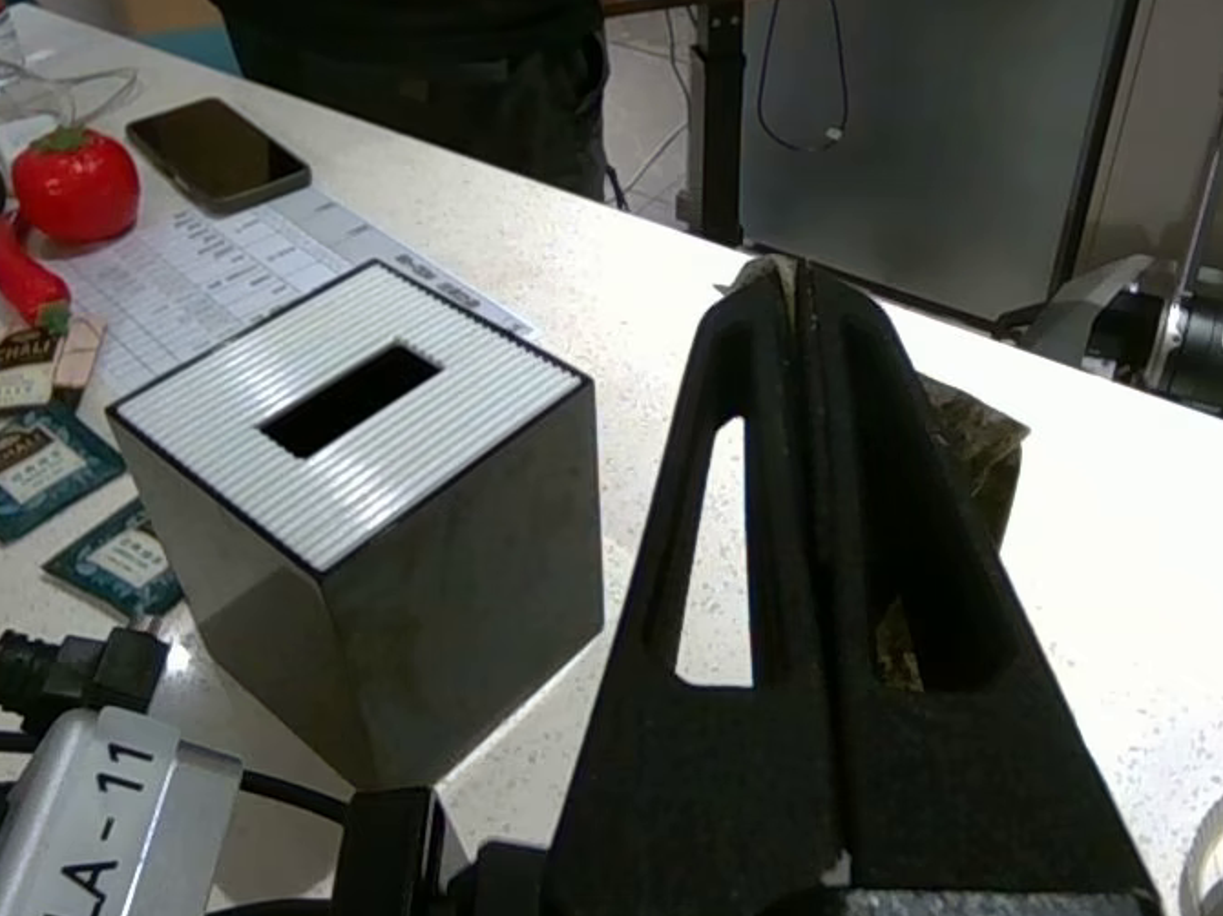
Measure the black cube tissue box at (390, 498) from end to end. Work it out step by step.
True size ≈ 20.2 cm
Opposite edges: (284, 309), (513, 716)
Size in the image = √((513 − 284)² + (716 − 309)²) = 467 px
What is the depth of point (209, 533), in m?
0.447
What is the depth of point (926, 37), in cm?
174.4
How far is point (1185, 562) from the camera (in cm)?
57.9
